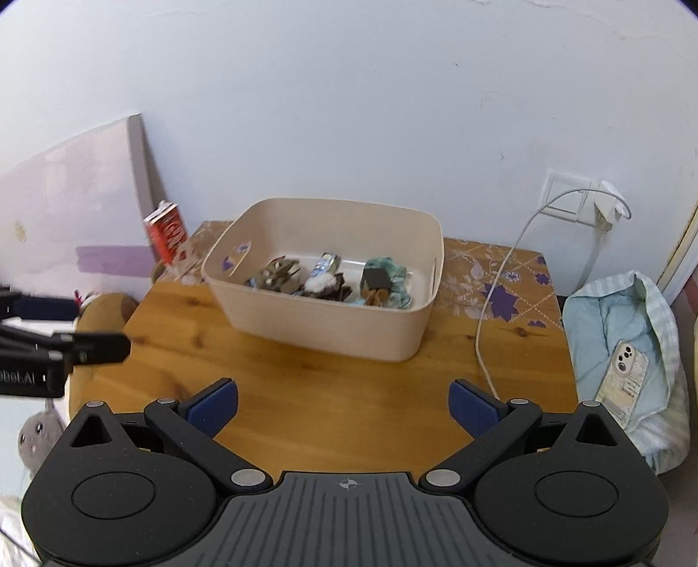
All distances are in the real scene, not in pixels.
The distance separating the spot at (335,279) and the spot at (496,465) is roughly 397 mm.
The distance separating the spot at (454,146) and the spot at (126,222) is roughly 687 mm.
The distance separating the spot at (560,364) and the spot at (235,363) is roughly 461 mm.
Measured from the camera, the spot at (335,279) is 450 mm away.
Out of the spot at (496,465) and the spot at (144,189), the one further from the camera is the spot at (144,189).
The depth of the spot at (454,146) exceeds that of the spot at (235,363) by 75 mm.
